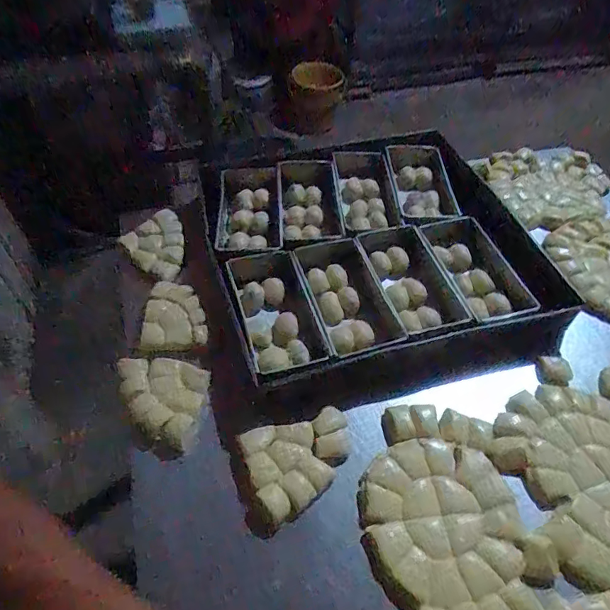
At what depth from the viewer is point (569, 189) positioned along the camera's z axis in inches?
33.76

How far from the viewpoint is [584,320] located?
68.7 cm

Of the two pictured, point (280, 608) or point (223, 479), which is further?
point (223, 479)

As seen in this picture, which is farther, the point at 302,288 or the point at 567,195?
the point at 567,195

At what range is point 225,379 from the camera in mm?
600

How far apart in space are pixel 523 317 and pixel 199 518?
0.468 metres

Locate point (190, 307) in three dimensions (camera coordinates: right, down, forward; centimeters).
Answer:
(-15.9, 0.3, 66.3)

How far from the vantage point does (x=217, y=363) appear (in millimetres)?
615

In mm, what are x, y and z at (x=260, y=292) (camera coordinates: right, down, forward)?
(-63, -18, 686)

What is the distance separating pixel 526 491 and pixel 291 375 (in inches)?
11.73

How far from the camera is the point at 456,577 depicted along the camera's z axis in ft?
1.565

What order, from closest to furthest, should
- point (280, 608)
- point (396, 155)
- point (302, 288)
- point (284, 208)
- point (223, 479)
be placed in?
point (280, 608) → point (223, 479) → point (302, 288) → point (284, 208) → point (396, 155)

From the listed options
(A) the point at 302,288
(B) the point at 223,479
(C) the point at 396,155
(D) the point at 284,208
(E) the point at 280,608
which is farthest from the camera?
(C) the point at 396,155

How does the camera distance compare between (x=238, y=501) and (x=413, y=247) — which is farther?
(x=413, y=247)

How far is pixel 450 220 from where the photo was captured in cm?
75.7

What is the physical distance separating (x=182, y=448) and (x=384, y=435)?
0.239m

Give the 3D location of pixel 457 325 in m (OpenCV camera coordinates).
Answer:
(0.199, 0.026, 0.628)

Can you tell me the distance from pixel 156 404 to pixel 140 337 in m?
0.100

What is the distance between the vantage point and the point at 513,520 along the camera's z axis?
1.665 feet

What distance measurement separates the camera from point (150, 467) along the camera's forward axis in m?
0.545

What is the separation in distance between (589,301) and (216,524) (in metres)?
0.599

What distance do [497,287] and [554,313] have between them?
3.88 inches

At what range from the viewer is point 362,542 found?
501 mm
